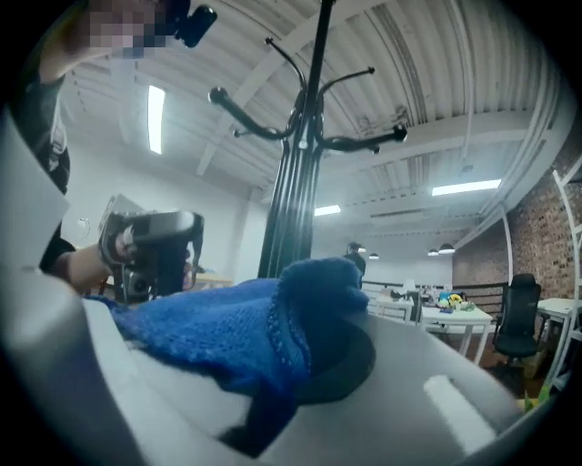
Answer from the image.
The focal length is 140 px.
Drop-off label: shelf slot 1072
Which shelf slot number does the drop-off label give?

The label gives shelf slot 1072.

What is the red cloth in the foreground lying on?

The cloth is blue, on a pale surface.

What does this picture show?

A fisheye view of an office-like room with a blue cloth on a pale surface in front, a dark coat stand rising behind it, and a person holding a device at the left.

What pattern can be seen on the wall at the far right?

It has a brick pattern.

What is the distance between the camera and the point at x=192, y=181? (Unit: m) Round it.

Roughly 2.5 m.

Which is more close to camera, the point at x=332, y=190 or the pole at x=294, y=205?

Going with the pole at x=294, y=205.

